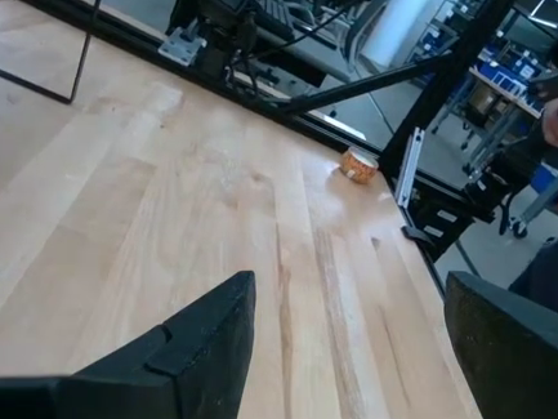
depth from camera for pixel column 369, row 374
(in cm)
35.2 cm
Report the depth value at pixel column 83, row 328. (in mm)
274 mm
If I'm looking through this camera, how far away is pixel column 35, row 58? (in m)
0.511 m
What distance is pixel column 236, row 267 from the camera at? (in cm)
38.5 cm
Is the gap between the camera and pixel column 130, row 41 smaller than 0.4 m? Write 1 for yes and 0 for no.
0
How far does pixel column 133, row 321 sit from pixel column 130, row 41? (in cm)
51.0 cm
